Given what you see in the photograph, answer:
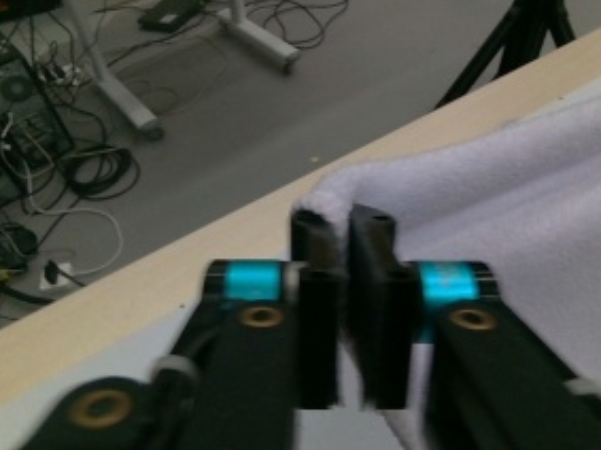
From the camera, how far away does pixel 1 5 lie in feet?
6.707

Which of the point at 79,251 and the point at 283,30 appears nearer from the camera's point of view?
the point at 79,251

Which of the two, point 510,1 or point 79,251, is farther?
point 510,1

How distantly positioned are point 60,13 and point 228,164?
4.776ft

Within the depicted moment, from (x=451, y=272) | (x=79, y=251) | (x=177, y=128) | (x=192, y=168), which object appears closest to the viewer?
(x=451, y=272)

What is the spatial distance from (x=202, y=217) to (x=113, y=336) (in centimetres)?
94.1

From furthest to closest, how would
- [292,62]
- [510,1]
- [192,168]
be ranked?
[510,1] → [292,62] → [192,168]

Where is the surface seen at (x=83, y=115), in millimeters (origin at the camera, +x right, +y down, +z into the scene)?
(-769, -388, 1604)

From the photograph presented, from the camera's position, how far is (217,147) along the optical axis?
4.739ft

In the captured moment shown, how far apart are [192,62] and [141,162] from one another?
0.604 m

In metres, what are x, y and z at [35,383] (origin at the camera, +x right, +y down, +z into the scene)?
(-0.179, 0.107, 0.305)

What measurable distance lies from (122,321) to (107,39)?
6.691 ft

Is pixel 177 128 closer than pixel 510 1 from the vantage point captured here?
Yes

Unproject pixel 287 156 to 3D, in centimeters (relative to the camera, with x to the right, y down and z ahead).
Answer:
(-4.0, -21.0, 139.7)

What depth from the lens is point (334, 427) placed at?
261 millimetres

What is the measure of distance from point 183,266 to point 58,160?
4.263 ft

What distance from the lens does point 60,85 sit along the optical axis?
1698mm

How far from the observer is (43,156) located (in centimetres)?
139.1

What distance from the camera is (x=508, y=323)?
68mm

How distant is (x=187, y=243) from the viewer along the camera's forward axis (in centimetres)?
37.8

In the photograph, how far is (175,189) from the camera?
4.356 ft

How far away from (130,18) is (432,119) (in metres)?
2.096

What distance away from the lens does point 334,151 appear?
139.9cm
